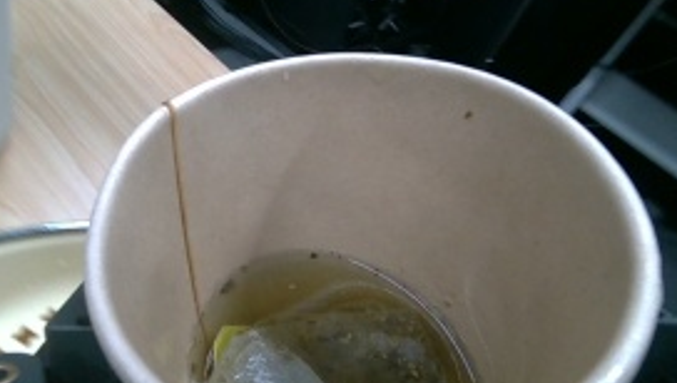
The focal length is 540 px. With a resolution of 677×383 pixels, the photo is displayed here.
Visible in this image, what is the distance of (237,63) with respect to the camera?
5.549ft

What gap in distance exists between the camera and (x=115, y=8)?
0.525m

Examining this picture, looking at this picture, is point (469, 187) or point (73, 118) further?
point (73, 118)

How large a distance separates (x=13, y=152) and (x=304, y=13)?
1411 millimetres

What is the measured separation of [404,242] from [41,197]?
1.005ft

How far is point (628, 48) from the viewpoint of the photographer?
1717 millimetres

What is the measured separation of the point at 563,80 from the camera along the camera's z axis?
1.878 metres

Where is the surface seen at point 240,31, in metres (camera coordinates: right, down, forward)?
(-0.314, -0.507, 1.723)

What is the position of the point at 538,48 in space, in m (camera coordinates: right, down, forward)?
(0.654, -0.468, 1.857)

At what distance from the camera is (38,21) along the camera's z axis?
18.47 inches

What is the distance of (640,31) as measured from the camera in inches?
64.77

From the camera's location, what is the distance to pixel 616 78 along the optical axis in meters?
1.772

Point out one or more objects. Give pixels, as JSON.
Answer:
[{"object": "paper cup", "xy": [369, 284]}]

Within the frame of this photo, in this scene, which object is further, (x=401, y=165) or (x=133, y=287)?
(x=401, y=165)

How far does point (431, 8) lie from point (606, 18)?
579mm

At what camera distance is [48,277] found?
18.3cm

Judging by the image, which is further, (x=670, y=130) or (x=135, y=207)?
(x=670, y=130)

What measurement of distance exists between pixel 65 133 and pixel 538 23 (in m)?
1.706
